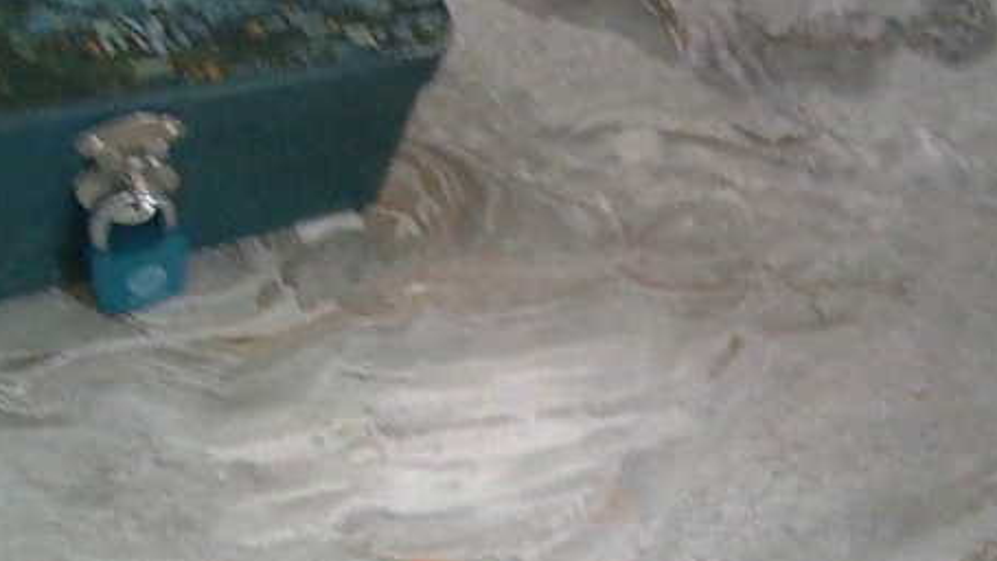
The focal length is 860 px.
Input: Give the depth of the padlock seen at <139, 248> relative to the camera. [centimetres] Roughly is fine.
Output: 22 cm
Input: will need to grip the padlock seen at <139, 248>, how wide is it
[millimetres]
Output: 25 mm
